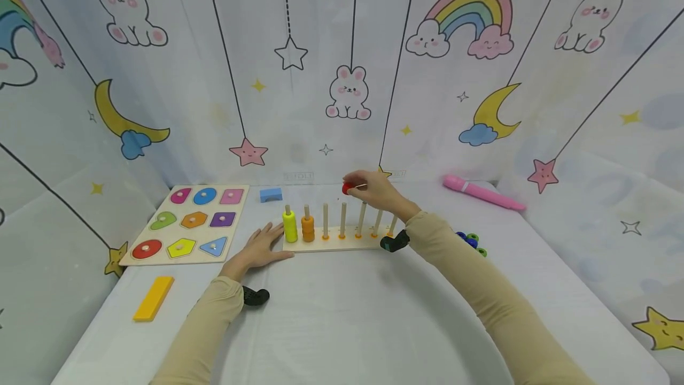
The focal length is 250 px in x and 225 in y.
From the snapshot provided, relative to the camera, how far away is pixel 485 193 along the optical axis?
77.1 centimetres

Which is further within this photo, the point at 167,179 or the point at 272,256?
the point at 167,179

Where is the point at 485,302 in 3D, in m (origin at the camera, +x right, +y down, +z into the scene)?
(0.201, 0.168, 0.346)

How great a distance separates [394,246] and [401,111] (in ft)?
1.314

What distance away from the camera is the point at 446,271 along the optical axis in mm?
392

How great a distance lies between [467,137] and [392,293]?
1.729 feet

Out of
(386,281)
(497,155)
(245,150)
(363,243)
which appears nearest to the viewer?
(386,281)

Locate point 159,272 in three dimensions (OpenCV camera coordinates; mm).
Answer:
(-385, 188, 536)

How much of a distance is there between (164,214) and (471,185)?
885 millimetres

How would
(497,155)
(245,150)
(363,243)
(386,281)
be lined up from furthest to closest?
1. (497,155)
2. (245,150)
3. (363,243)
4. (386,281)

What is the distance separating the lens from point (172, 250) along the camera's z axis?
0.576 m

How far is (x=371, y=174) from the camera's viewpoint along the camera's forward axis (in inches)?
19.19

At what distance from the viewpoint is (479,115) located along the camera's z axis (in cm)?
68.1

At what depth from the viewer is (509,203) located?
0.744m

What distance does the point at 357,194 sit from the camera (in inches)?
20.13

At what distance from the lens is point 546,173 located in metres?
0.661

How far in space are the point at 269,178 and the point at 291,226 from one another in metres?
0.266

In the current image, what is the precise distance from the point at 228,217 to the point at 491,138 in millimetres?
778

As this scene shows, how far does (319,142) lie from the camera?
704 millimetres

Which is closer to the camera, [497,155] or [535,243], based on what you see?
[535,243]

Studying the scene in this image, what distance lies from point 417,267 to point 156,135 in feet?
2.420

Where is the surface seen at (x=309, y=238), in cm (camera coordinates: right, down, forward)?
(-7.3, 12.3, 60.3)

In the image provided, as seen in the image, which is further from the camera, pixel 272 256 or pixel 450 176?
pixel 450 176
